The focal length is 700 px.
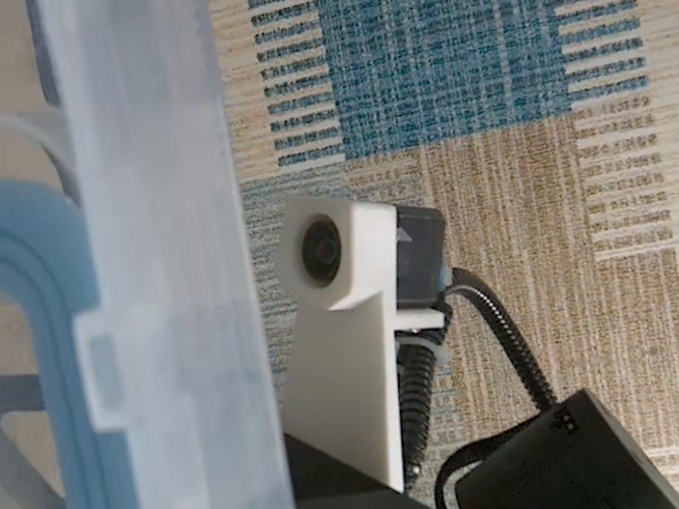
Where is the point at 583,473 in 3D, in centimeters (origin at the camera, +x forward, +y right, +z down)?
(24.4, 7.7, 6.7)

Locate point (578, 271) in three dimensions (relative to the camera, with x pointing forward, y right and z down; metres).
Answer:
(0.637, 0.199, 0.012)

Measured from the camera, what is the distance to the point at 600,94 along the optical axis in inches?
24.30

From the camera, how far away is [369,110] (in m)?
0.626

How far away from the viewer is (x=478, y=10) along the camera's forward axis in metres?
0.612

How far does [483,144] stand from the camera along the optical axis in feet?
2.054

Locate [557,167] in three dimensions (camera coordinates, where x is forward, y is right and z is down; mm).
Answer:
(626, 179, -71)

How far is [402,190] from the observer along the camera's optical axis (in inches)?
24.91

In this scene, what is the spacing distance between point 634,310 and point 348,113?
293mm

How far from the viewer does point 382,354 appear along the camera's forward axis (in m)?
0.216

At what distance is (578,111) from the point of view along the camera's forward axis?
619mm

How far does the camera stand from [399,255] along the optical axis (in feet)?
0.723

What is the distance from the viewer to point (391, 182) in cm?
63.2
